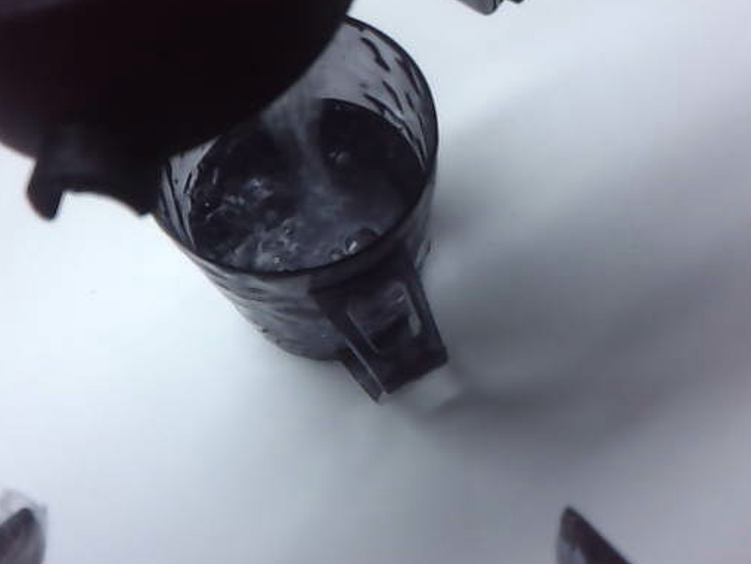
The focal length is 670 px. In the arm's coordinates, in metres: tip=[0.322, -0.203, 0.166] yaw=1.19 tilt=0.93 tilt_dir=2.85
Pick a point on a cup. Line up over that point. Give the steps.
Cup: pixel (326, 282)
Where the gripper would land: (378, 554)
Offset right in the picture ≈ -0.005 m
Offset up in the picture ≈ 0.057 m
Picture right, in the arm's axes = (cos(yaw), sin(yaw)) = (cos(1.19), sin(1.19)) = (0.372, 0.928)
Picture up, in the arm's axes = (-sin(yaw), cos(yaw)) = (-0.928, 0.372)
Move = offset right × picture right + offset up × picture up = -0.005 × (0.372, 0.928) + 0.057 × (-0.928, 0.372) = (-0.055, 0.017) m
Goal = tip + move = (0.322, -0.203) + (-0.055, 0.017) = (0.267, -0.186) m
Length of the move = √((-0.055)² + 0.017²) = 0.058 m
Lined up before the move (within 0.02 m)? 0.058 ≥ 0.02, so no
